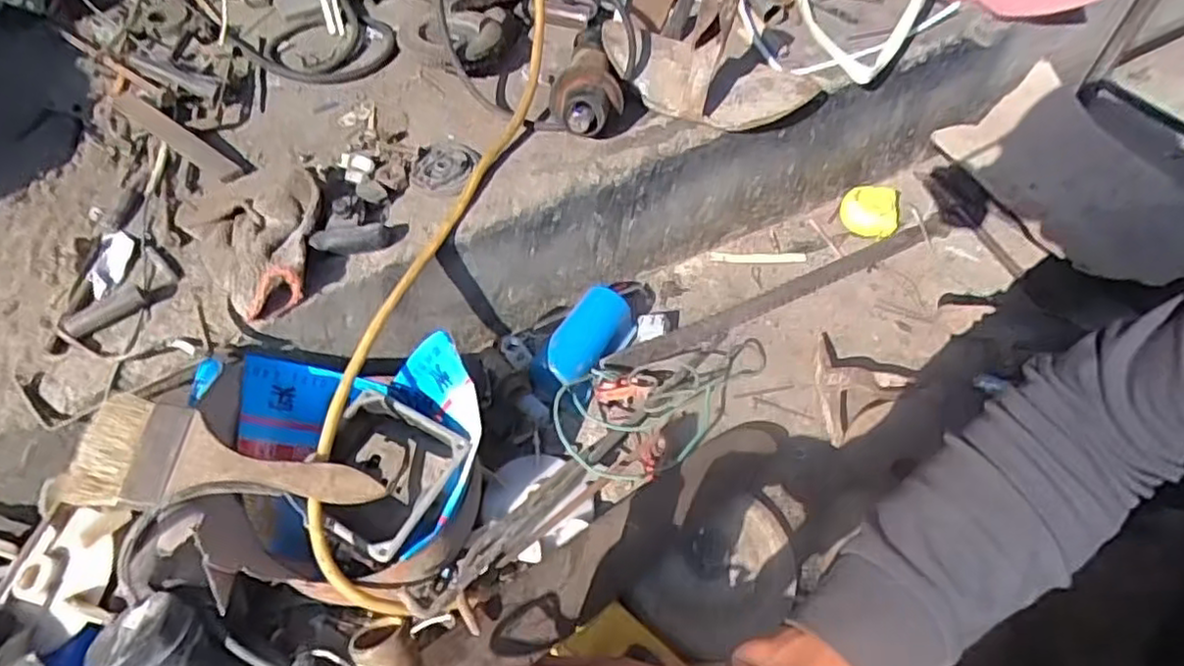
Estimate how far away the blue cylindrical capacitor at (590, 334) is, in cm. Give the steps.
Opposite edges: (551, 373), (626, 299)
Real span across the view: about 10.1 cm
Span in pixels = sqrt((626 - 551)^2 + (373 - 299)^2) = 105 px
Focal length: about 700 px
Distance = focal length * real span / span in pixels = 700 * 10.1 / 105 = 67.3 cm
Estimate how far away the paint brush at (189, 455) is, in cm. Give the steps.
Opposite edges: (62, 474), (385, 486)
Real span across the view: about 21.4 cm
Span in pixels = sqrt((385 - 62)^2 + (486 - 474)^2) = 323 px
Distance = focal length * real span / span in pixels = 700 * 21.4 / 323 = 46.4 cm
